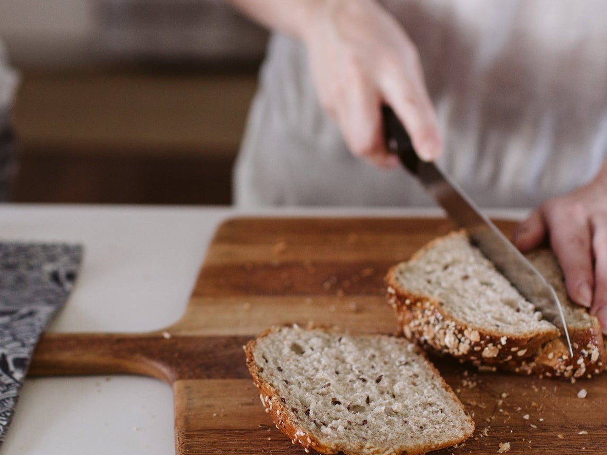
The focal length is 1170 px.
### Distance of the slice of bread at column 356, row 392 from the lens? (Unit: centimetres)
64

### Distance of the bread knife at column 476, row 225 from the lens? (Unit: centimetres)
74

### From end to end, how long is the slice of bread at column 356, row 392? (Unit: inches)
5

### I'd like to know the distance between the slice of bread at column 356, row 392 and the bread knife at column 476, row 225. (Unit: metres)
0.16

